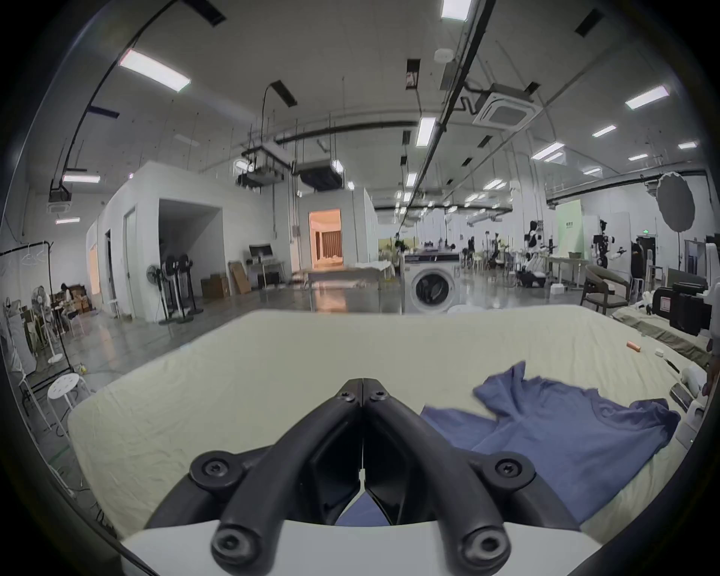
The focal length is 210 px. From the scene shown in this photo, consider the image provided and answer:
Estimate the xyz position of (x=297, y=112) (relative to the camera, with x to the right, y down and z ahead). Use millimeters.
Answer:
(-1855, -5207, 4697)

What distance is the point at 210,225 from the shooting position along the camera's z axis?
4601 mm

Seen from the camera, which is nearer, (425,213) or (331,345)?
(331,345)

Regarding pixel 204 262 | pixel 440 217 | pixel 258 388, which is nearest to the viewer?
pixel 258 388

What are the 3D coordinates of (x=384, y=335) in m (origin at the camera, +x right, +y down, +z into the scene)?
(0.091, 0.179, 0.788)

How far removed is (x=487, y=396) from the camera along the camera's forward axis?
367 millimetres

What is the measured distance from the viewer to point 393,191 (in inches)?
331.68

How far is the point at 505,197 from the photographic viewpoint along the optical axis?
23.715ft

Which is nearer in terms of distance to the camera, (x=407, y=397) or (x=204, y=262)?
(x=407, y=397)

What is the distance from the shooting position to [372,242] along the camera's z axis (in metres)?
7.596

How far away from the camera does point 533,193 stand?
201.17 inches

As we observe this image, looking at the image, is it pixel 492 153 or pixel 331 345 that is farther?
pixel 492 153

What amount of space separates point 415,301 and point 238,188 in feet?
19.246

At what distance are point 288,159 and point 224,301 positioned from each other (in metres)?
3.852

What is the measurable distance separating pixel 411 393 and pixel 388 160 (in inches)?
382.93

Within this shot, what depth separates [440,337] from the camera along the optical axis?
725 millimetres

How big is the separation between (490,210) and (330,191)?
6486 millimetres

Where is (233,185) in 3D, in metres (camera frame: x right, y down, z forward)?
(-3.563, -2.884, 4.836)

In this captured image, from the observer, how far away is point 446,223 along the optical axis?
25.150ft

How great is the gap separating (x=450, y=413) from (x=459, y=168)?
10175 millimetres

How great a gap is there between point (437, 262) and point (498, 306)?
176.2cm

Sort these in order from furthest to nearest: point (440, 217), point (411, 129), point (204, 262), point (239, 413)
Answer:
point (440, 217) > point (411, 129) > point (204, 262) > point (239, 413)

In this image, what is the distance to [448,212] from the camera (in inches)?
301.26
